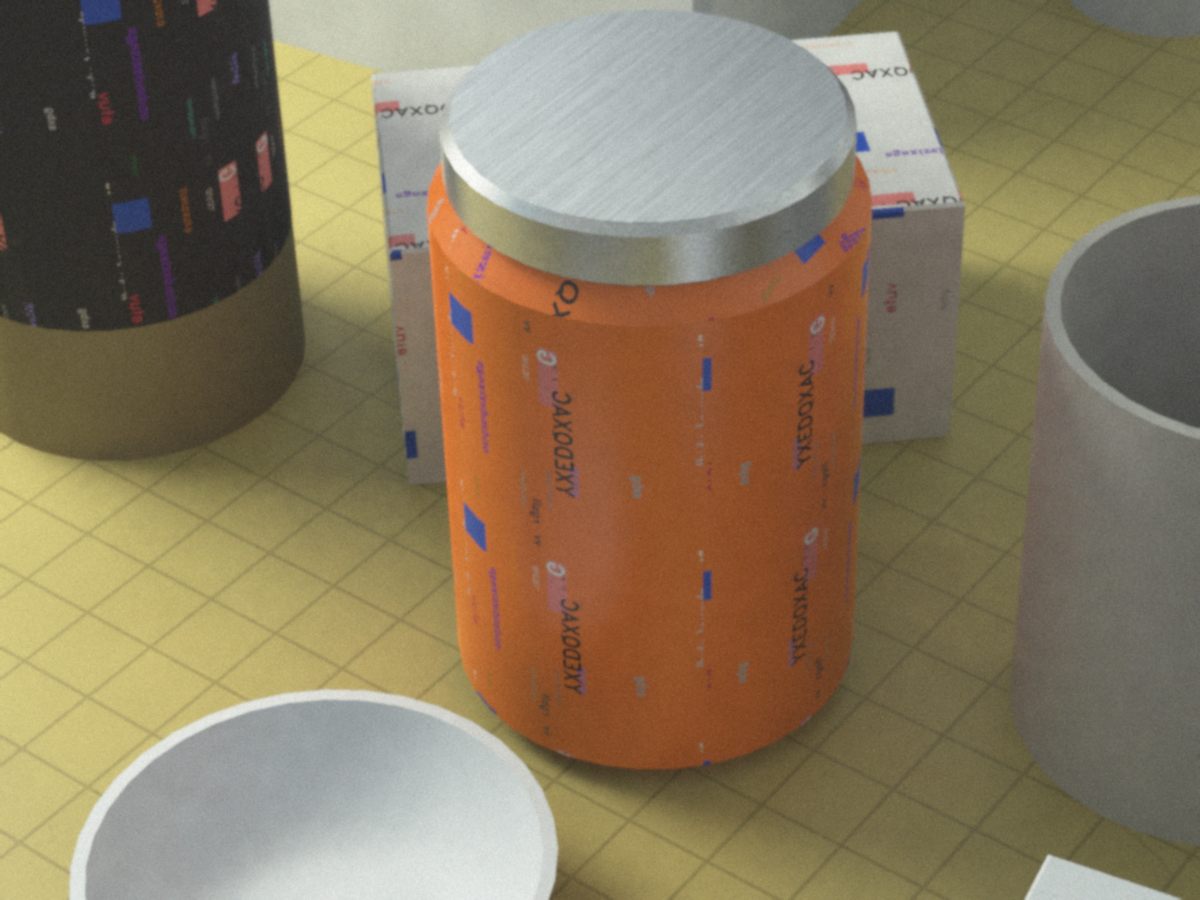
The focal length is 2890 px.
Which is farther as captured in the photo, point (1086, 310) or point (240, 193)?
point (240, 193)

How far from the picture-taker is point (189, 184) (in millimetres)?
677

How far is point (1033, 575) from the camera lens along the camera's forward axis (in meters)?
0.607

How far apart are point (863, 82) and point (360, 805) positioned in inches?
8.97

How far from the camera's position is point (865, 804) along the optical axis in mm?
620

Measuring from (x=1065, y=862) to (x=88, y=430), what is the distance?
11.89 inches

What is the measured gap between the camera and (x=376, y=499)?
70.4 centimetres

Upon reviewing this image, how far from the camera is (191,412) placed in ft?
2.344

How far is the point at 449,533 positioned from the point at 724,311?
6.41 inches

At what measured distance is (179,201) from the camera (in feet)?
2.224

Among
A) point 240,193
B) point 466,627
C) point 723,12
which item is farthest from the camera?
point 723,12

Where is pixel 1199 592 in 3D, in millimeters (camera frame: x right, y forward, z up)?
(118, 567, -28)

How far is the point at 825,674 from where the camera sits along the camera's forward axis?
630 millimetres

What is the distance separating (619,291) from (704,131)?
0.039 m

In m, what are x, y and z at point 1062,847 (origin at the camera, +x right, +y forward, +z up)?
(0.097, 0.609, -0.084)

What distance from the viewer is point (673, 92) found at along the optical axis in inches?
22.63

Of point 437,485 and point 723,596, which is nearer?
point 723,596

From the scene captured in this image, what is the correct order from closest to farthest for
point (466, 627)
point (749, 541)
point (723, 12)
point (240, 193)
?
point (749, 541) < point (466, 627) < point (240, 193) < point (723, 12)

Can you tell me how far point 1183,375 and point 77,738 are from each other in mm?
257

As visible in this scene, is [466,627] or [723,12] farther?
[723,12]

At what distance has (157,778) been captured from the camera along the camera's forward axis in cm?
60.0

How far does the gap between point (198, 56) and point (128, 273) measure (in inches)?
2.25

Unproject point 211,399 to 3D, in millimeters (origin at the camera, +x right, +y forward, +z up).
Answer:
(-96, 716, 13)
